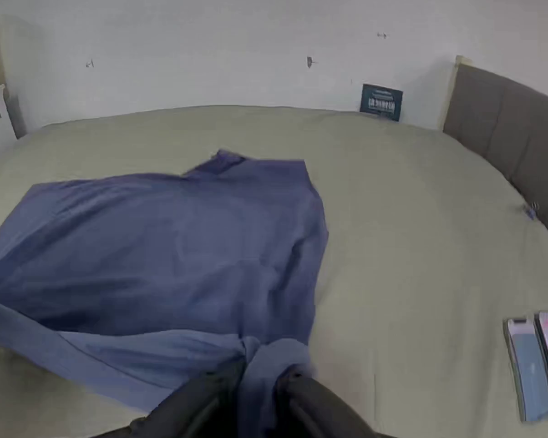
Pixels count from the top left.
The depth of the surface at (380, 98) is 0.944 m.
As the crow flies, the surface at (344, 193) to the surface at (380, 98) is 0.754 m.
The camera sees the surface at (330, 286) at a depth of 0.285 m.
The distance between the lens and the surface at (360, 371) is 0.209 m.
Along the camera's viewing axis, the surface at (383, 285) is 0.288 m out.
